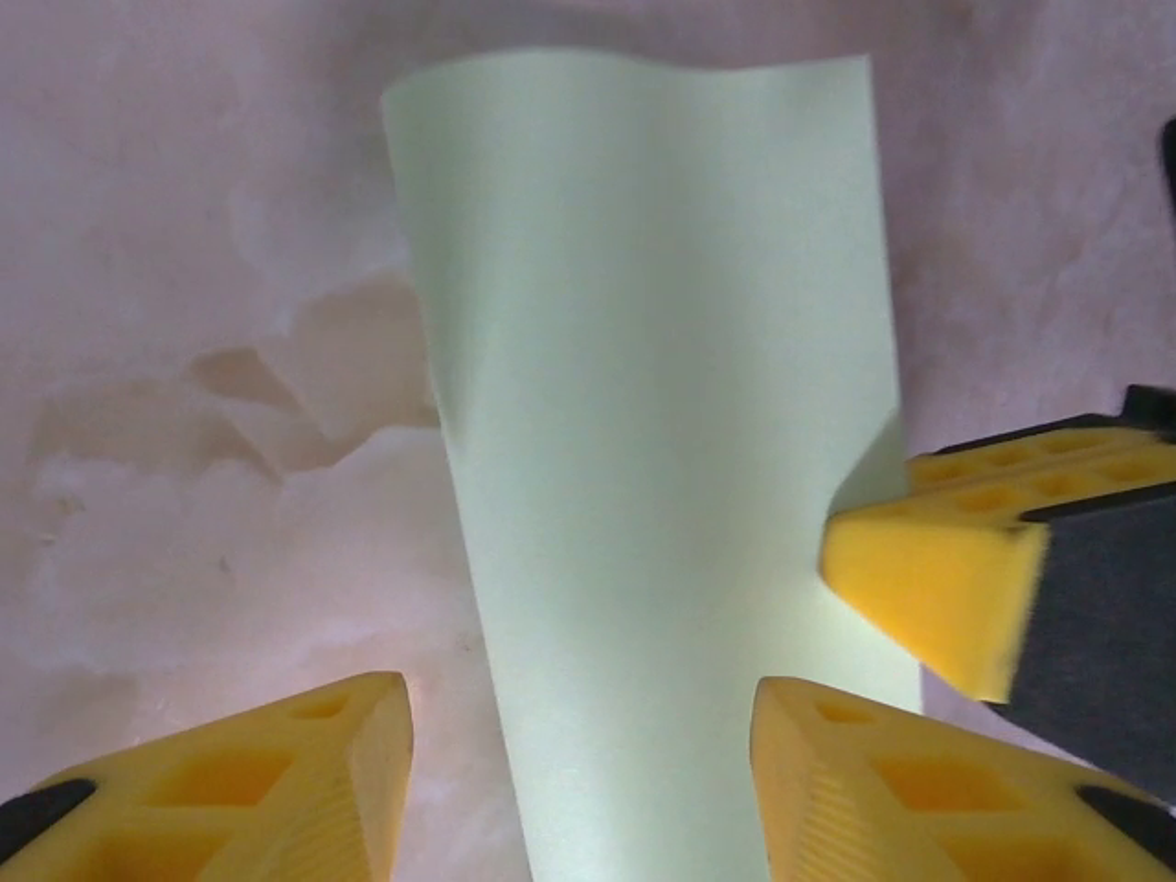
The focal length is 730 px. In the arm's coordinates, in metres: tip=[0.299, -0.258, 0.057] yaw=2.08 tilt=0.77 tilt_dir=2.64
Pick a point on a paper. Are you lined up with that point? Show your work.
Paper: pixel (647, 239)
Going straight down, the gripper lands at: (427, 627)
Offset right in the picture ≈ 0.041 m
Offset up in the picture ≈ 0.070 m
Picture right, in the arm's axes = (cos(yaw), sin(yaw)) = (cos(2.08), sin(2.08)) = (-0.487, 0.873)
Picture up, in the arm's axes = (-sin(yaw), cos(yaw)) = (-0.873, -0.487)
Move = offset right · picture right + offset up · picture up = 0.041 · (-0.487, 0.873) + 0.070 · (-0.873, -0.487) = (-0.081, 0.002) m
Goal = tip + move = (0.299, -0.258) + (-0.081, 0.002) = (0.218, -0.256) m
Distance to move = √((-0.081)² + 0.002²) = 0.081 m
Lined up (within 0.02 m)? 0.081 ≥ 0.02, so no
